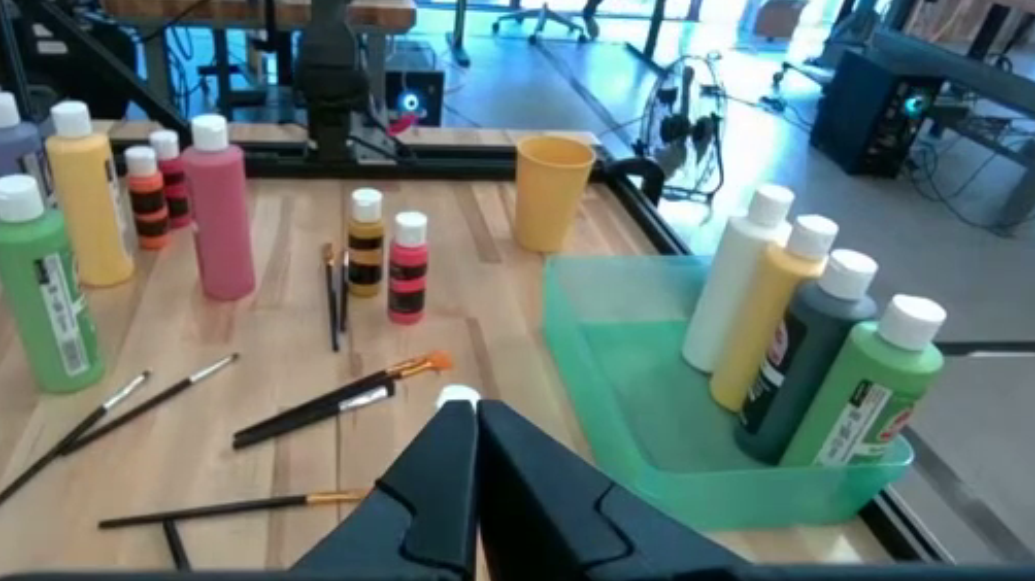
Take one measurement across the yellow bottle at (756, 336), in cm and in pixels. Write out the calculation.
Actual span ≈ 16.4 cm
Edges: (723, 405), (815, 216)
Apparent span = √((815 − 723)² + (405 − 216)²) = 210 px
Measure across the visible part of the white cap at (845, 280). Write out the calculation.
Actual span ≈ 3.1 cm
Edges: (838, 298), (857, 252)
Apparent span = √((857 − 838)² + (298 − 252)²) = 50 px
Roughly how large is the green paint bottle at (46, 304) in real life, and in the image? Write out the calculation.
Actual span ≈ 16.4 cm
Edges: (9, 175), (71, 391)
Apparent span = √((71 − 9)² + (391 − 175)²) = 225 px
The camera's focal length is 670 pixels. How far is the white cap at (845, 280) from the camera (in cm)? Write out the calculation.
Depth = focal length × actual span ÷ apparent span = 670 × 3.1 ÷ 50 = 41.5 cm
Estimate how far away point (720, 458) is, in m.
0.494
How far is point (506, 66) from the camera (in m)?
4.061
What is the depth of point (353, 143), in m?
0.860
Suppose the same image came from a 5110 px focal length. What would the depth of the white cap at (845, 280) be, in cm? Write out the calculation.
Depth = focal length × actual span ÷ apparent span = 5110 × 3.1 ÷ 50 = 316.8 cm
